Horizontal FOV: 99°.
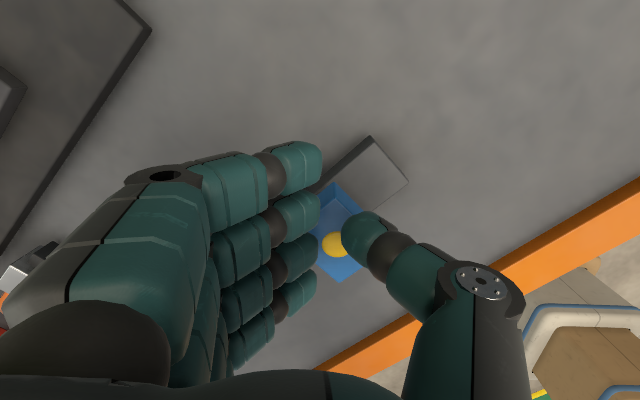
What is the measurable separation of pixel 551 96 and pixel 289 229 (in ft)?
0.813

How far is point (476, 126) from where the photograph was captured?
0.242m

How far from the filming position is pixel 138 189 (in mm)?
81

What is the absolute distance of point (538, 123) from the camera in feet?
0.789

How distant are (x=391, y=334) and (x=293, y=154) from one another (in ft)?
0.975

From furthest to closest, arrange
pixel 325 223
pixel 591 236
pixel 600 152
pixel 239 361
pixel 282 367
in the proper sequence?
pixel 282 367, pixel 591 236, pixel 600 152, pixel 325 223, pixel 239 361

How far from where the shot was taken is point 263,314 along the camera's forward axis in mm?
150

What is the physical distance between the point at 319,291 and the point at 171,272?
0.950 feet

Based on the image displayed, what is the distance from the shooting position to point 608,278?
144.5 cm

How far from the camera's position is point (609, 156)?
25.3 cm

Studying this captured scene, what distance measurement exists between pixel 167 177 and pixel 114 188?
0.217 m

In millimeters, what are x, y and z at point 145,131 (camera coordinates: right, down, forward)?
(-155, -61, 246)

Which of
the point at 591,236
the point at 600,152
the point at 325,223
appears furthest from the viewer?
the point at 591,236

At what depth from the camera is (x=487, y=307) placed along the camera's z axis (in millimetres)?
97

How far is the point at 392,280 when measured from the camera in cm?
12.9

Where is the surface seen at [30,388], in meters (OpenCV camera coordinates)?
(-0.033, 0.022, 0.032)

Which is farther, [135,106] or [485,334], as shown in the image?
[135,106]

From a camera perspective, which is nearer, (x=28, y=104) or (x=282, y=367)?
(x=28, y=104)

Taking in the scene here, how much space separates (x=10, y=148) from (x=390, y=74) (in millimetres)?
330

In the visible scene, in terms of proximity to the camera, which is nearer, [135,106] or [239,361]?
[239,361]

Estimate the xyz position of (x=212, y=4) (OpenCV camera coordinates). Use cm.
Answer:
(-7.9, -14.4, 20.4)

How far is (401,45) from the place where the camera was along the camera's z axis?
215 mm

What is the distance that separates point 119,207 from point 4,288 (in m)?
0.343
